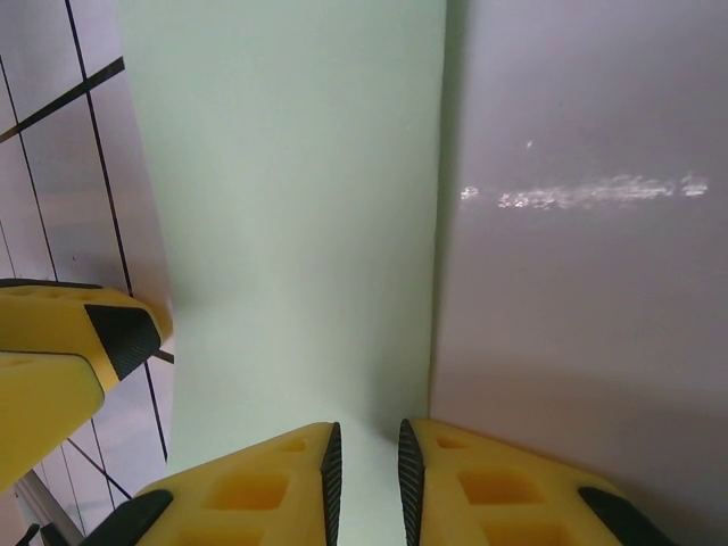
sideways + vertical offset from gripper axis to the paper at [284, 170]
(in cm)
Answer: You'd move 2.0 centimeters to the left and 4.9 centimeters up.
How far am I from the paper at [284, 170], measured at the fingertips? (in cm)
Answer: About 6.2 centimeters from the paper at [284, 170].
